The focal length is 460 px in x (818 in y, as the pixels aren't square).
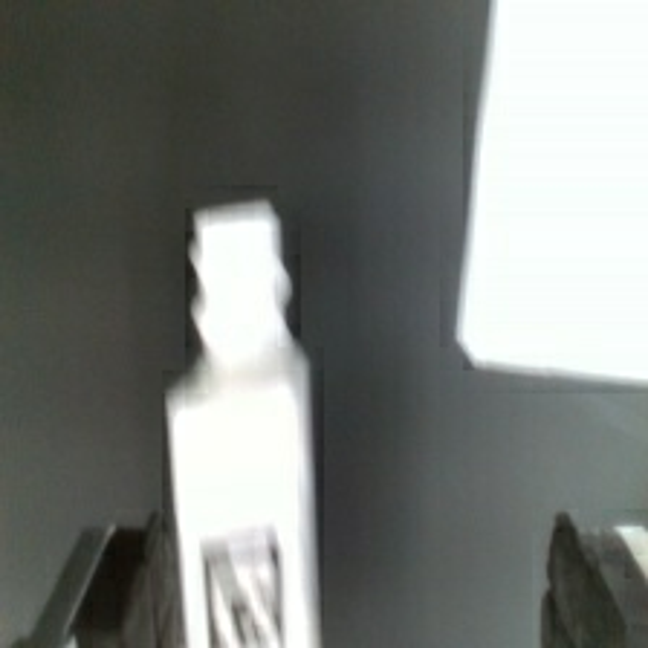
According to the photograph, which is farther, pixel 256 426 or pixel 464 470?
pixel 464 470

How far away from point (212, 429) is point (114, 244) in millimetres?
52

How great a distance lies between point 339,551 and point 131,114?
0.324ft

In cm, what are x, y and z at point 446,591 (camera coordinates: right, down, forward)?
(3.8, 4.9, 14.7)

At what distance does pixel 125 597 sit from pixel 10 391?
0.103 meters

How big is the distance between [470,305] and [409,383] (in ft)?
0.075

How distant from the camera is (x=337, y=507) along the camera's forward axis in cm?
14.5

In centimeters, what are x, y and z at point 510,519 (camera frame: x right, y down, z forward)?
(5.7, 3.5, 14.4)

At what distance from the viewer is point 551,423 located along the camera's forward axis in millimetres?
142

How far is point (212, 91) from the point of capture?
0.447 feet

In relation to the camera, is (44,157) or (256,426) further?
(44,157)

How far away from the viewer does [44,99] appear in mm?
137

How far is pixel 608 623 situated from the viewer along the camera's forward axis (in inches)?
2.73

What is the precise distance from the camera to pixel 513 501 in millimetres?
144

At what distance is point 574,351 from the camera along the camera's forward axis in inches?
5.56

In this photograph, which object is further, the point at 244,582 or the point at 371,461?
the point at 371,461

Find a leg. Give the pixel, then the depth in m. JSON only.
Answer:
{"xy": [232, 435], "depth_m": 0.116}

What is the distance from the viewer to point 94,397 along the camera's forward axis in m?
0.144
